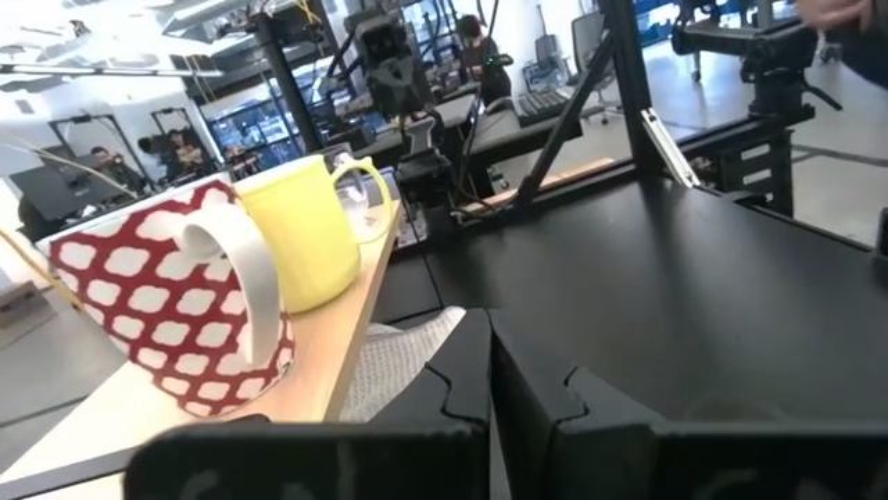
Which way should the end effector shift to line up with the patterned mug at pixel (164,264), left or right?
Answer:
Left
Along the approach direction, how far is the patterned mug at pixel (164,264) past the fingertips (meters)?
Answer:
Roughly 0.074 meters
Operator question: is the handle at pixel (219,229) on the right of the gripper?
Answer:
Nope
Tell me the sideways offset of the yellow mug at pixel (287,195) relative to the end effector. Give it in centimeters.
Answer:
10.6 centimeters to the left
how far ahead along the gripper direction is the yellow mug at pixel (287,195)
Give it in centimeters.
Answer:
Roughly 16.7 centimeters
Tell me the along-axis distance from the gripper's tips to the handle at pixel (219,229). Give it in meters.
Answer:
Roughly 0.071 meters
